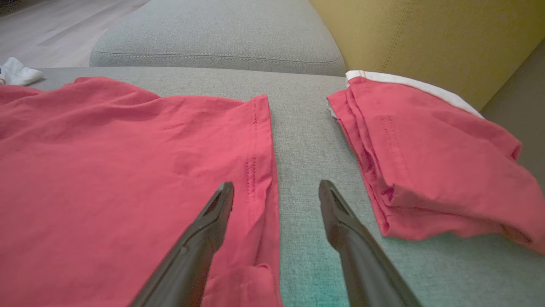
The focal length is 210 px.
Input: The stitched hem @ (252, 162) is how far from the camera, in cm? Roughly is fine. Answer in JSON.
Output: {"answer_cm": 15}
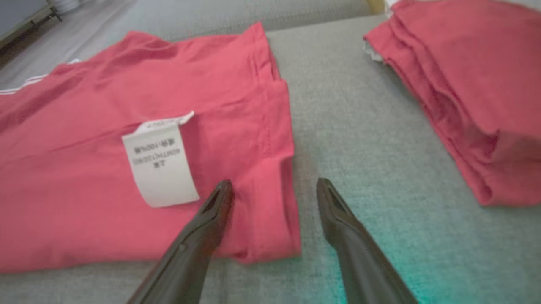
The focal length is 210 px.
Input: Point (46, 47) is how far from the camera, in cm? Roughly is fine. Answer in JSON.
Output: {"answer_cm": 158}
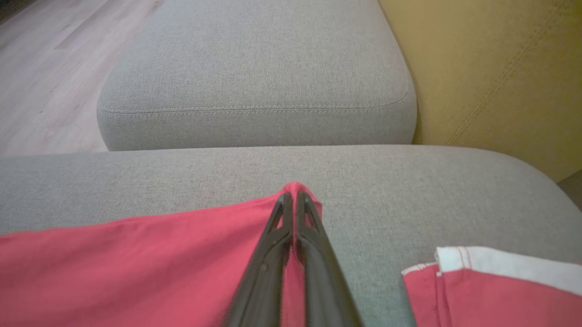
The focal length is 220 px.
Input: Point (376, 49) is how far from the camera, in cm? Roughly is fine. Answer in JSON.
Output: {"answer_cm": 37}
